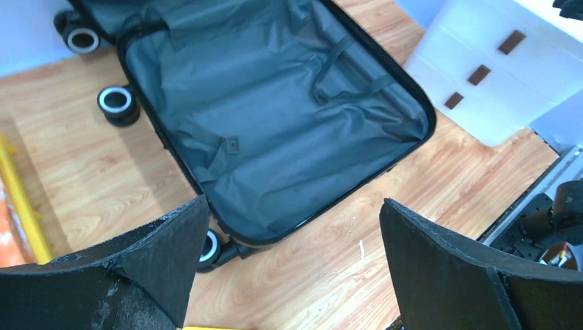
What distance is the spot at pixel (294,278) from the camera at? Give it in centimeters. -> 45.3 centimeters or so.
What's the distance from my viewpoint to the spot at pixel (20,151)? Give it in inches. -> I'd estimate 18.1 inches.
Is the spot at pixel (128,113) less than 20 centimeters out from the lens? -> no
